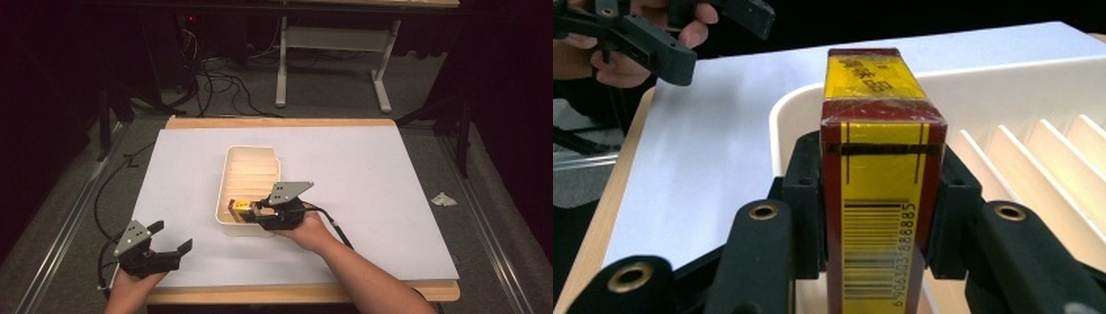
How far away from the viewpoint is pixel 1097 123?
0.185 metres

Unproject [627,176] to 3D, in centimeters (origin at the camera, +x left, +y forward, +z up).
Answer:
(15.3, 26.1, -1.5)

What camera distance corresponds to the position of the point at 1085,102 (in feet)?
0.576

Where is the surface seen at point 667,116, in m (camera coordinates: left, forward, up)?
(0.142, 0.303, 0.035)

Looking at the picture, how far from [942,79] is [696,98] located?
0.245 meters

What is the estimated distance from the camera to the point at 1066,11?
45.18 inches

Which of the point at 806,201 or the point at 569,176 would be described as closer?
the point at 806,201

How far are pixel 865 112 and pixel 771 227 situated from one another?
0.100 feet

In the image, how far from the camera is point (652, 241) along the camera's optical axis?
0.209 meters

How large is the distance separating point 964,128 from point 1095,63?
70 mm

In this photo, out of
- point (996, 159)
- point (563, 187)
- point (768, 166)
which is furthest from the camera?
point (563, 187)

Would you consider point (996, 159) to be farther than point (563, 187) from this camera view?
No

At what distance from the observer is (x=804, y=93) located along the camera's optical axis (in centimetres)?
14.9

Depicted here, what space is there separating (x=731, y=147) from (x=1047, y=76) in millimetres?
215

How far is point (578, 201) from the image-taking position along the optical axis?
3.544 feet

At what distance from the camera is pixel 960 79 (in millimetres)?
157

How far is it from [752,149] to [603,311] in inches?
8.55

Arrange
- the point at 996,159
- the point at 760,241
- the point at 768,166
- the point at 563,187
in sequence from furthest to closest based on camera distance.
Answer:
the point at 563,187, the point at 768,166, the point at 996,159, the point at 760,241

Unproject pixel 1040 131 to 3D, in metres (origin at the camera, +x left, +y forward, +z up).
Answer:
(-0.112, 0.176, 0.014)

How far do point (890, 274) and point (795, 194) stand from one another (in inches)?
1.38

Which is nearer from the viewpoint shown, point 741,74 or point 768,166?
point 768,166

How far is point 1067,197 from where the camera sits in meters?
0.138

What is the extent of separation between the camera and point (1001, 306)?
0.206ft
